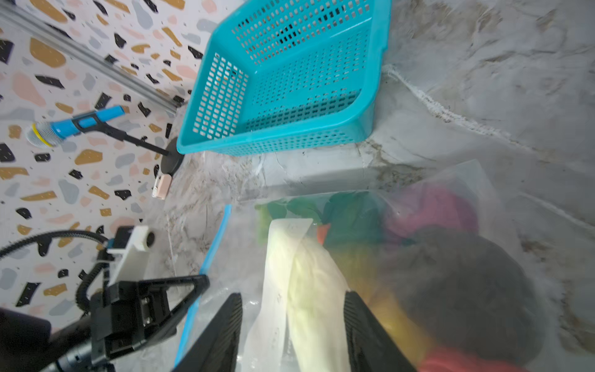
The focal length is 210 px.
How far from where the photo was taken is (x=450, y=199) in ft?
0.66

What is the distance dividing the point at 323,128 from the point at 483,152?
156 millimetres

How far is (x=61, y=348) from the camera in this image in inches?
8.66

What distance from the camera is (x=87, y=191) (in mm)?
596

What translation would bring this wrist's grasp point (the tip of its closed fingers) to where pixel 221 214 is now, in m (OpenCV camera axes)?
(-0.141, 0.007, 0.318)

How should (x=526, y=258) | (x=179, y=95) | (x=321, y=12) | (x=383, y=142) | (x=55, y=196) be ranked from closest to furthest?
(x=526, y=258)
(x=383, y=142)
(x=321, y=12)
(x=55, y=196)
(x=179, y=95)

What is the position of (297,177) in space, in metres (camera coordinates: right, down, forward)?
(0.006, -0.010, 0.326)

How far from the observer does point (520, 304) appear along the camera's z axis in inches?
6.15

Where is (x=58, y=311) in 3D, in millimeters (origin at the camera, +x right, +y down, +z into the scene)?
(-618, 314, 547)

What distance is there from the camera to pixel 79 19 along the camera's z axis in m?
0.49

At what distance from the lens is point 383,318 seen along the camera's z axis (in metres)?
0.17

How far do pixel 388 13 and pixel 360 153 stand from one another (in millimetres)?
138

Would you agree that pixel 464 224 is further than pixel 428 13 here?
No

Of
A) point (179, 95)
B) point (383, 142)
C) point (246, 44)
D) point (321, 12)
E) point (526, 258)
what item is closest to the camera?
point (526, 258)

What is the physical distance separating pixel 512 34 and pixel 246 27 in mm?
384

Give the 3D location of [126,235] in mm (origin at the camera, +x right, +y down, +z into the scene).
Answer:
(-225, 65, 280)

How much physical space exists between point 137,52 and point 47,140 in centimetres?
29.2

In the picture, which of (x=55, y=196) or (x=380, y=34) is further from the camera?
(x=55, y=196)

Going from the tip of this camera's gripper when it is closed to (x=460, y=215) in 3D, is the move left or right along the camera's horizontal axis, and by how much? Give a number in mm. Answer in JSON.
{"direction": "right", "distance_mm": 155}

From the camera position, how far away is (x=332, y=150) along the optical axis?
11.81 inches

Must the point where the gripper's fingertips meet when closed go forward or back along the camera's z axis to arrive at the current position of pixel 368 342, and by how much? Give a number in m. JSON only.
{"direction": "back", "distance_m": 0.027}

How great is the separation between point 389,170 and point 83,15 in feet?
2.40

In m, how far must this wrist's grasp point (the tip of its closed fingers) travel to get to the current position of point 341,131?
0.18

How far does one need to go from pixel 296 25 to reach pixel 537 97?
334 millimetres

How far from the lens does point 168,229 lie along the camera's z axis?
0.53 meters

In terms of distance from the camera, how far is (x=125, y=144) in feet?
2.18
